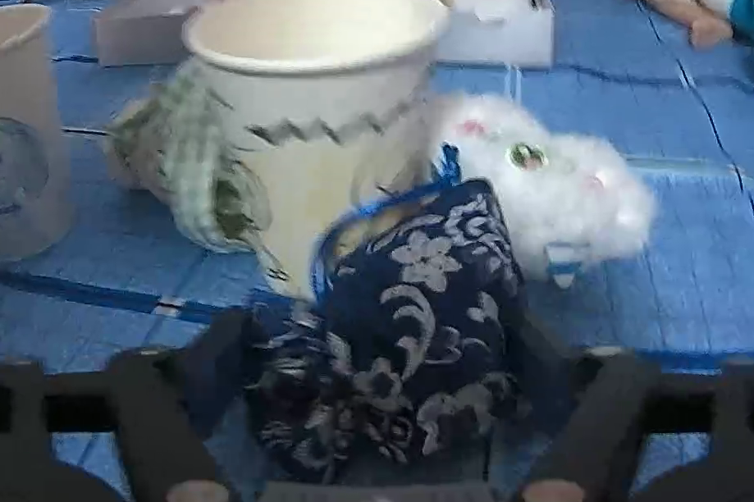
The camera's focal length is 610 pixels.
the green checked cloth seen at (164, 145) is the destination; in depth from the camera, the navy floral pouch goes farther
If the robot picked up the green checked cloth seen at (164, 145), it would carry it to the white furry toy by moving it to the right in the frame.
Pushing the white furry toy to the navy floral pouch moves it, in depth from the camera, closer
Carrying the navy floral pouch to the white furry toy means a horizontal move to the right in the frame.
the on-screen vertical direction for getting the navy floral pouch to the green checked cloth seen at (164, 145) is up
